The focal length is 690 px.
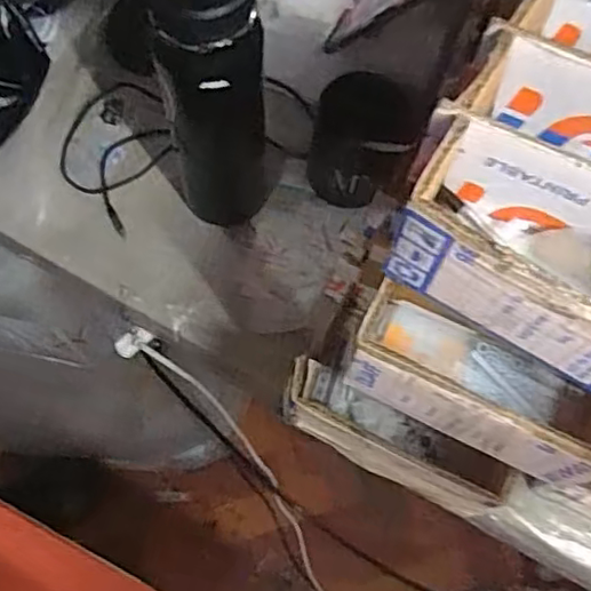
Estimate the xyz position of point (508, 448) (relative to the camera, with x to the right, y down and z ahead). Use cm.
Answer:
(12.2, 8.9, 39.2)

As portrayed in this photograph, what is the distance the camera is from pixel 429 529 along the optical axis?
1.271 meters

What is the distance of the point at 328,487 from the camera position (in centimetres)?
134.6

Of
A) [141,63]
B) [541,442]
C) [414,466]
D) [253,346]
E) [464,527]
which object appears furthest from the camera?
[464,527]

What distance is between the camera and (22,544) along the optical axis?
423 millimetres

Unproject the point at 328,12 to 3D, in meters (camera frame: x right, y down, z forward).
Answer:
(0.028, -0.245, 0.620)

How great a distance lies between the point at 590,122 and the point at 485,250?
0.127 metres

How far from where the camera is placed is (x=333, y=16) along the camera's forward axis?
2.036 ft

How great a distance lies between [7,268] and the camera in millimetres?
1039

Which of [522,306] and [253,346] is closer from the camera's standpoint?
[522,306]

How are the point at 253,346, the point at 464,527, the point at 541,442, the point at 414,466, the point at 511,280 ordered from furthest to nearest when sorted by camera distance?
the point at 464,527, the point at 253,346, the point at 414,466, the point at 541,442, the point at 511,280

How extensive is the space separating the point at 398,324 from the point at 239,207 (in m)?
0.254

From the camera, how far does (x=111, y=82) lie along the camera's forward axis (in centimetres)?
72.5

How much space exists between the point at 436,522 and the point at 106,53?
979 mm

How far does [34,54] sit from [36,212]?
156mm

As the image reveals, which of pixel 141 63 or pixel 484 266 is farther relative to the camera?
pixel 141 63

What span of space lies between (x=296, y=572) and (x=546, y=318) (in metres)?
1.069

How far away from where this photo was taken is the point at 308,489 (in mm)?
1344

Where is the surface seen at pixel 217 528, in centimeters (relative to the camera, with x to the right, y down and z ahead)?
(-14.9, 44.9, 128.2)

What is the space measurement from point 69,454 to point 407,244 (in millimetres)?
999

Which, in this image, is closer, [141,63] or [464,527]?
[141,63]

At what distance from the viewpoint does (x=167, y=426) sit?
1.124 m

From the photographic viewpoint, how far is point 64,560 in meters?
0.423
